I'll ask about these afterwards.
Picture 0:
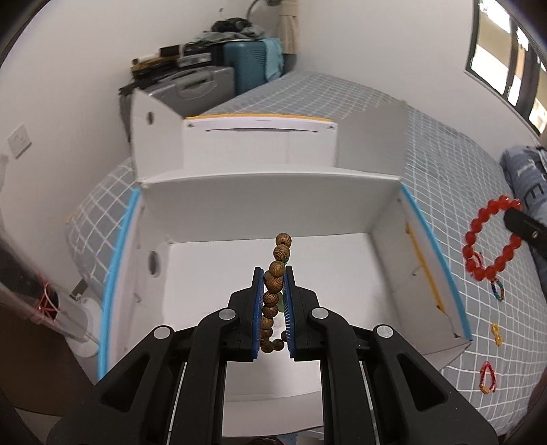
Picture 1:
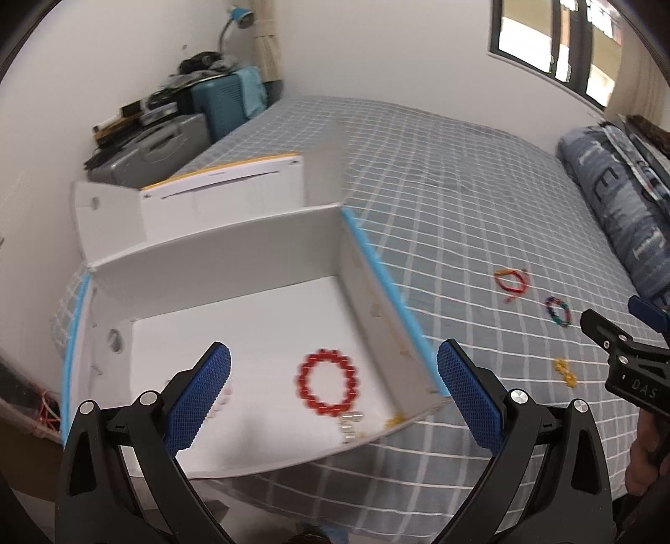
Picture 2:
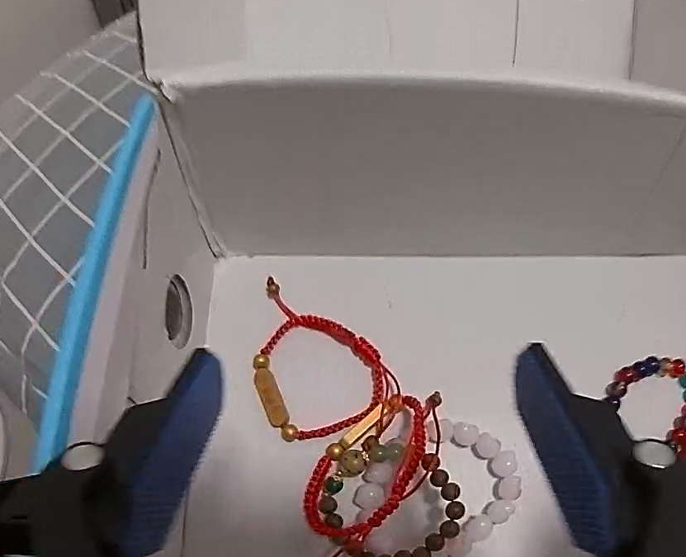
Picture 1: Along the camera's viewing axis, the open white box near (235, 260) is 29.1cm out.
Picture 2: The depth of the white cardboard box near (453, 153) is 21.4cm.
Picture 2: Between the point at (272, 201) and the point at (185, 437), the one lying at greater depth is the point at (272, 201).
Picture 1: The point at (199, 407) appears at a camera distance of 7.7cm.
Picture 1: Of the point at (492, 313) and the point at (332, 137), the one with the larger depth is the point at (332, 137).
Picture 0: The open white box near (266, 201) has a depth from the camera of 25.1cm.
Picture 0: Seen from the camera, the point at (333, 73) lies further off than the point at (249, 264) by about 65.8cm.
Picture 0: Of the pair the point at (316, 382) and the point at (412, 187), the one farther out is the point at (412, 187).
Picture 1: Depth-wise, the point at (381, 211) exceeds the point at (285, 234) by 20.3cm.
